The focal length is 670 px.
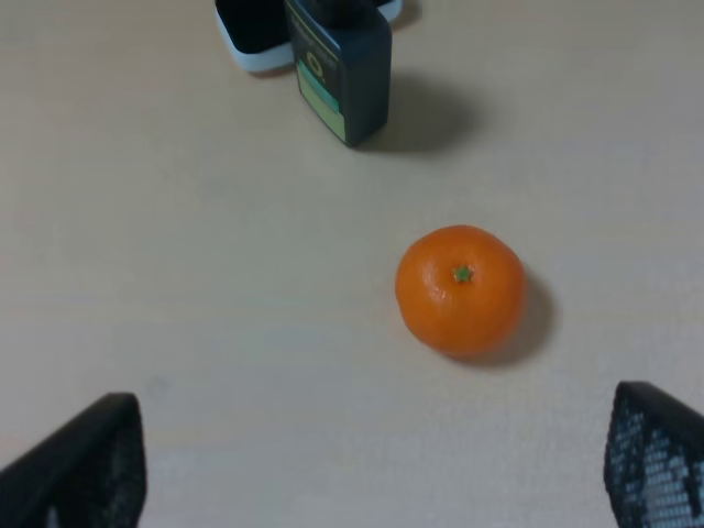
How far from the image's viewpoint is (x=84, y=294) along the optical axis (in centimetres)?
42.8

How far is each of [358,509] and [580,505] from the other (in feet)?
0.41

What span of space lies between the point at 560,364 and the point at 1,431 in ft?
1.10

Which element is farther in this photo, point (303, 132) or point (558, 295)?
point (303, 132)

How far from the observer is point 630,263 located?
0.43 metres

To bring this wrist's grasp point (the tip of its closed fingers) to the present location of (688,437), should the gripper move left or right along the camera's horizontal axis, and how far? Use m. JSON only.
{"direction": "right", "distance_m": 0.045}

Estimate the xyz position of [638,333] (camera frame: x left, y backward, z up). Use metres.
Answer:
(-0.174, -0.415, -0.042)

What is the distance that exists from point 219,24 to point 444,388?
297 millimetres

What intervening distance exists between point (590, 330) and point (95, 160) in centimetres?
34.4

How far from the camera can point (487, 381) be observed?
1.331ft

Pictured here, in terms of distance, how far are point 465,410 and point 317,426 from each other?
89 mm

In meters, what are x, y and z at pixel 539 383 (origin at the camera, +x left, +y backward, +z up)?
(-0.111, -0.405, -0.071)

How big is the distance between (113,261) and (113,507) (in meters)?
0.36

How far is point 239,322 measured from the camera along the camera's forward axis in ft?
1.38

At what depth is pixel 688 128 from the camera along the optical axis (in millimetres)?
465

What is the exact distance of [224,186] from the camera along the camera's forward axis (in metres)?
0.45

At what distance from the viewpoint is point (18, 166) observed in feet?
1.51

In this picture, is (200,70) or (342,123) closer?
(342,123)

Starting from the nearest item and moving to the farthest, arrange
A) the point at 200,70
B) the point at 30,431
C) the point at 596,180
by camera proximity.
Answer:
the point at 30,431, the point at 596,180, the point at 200,70

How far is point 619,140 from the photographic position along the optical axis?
18.17 inches

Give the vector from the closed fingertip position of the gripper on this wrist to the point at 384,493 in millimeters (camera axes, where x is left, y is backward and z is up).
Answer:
(-15, -264, -100)

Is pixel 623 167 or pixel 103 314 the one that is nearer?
pixel 103 314

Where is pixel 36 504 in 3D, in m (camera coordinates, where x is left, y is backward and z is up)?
(0.039, -0.083, -0.029)

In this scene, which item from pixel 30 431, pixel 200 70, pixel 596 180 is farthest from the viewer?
pixel 200 70

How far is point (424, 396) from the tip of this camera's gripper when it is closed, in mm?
290

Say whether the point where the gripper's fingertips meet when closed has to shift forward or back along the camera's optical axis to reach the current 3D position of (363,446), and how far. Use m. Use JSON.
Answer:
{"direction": "forward", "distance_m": 0.273}

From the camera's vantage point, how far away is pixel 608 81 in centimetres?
47.8
